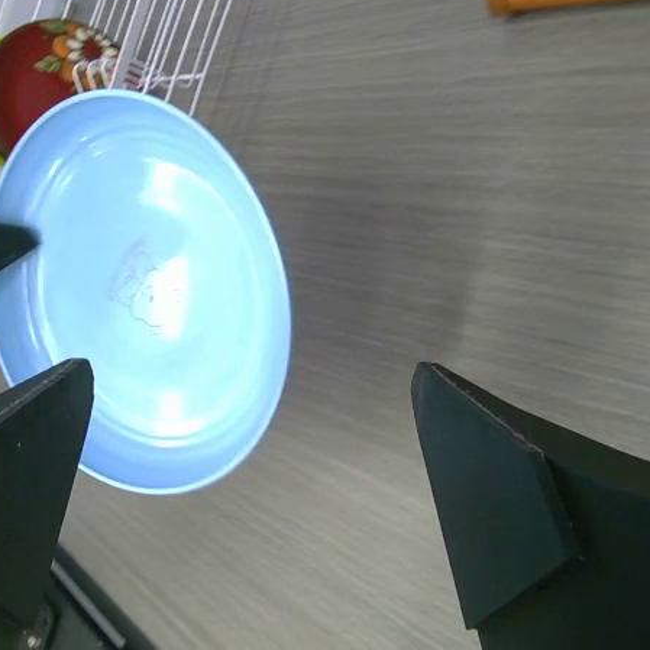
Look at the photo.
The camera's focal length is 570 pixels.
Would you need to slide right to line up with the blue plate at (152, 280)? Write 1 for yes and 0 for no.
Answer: 0
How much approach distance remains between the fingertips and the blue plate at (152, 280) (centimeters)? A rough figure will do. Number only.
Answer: 11
